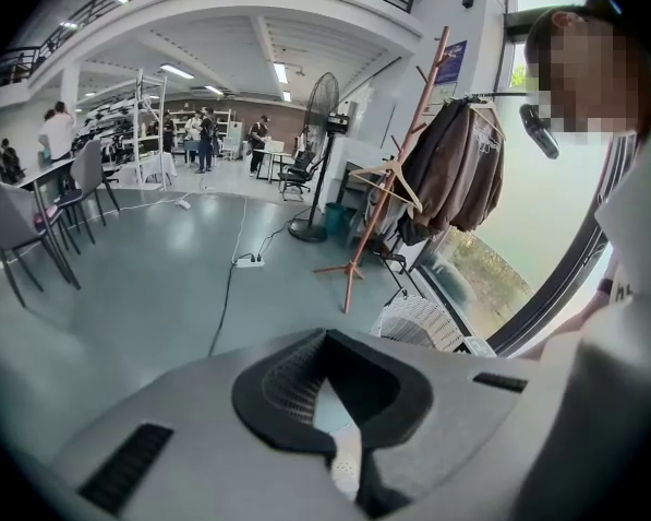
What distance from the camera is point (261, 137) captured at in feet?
10.64

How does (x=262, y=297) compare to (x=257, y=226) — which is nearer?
(x=262, y=297)

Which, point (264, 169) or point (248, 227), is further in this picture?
point (264, 169)

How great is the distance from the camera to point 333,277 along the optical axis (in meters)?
1.21

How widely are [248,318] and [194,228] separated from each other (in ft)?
3.31

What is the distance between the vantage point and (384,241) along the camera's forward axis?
1.48m

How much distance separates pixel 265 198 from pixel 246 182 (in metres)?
1.03

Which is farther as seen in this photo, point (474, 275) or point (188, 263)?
point (474, 275)

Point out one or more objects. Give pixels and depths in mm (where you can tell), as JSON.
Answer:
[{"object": "wooden coat stand", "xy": [376, 215], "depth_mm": 839}, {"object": "standing fan", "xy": [314, 106]}, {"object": "basket", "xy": [420, 322], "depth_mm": 685}]

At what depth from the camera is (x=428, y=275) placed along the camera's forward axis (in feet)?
4.47

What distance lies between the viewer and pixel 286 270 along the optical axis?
1.15 metres

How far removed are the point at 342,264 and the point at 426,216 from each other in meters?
0.76

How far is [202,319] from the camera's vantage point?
0.69 meters

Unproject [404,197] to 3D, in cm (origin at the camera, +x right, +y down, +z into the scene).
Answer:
(39.6, -31.4, 74.3)

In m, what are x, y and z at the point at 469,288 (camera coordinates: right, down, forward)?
(1.133, 0.244, 1.056)

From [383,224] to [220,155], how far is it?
6.02m

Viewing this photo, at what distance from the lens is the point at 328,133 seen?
1.11 m

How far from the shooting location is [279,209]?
6.455ft
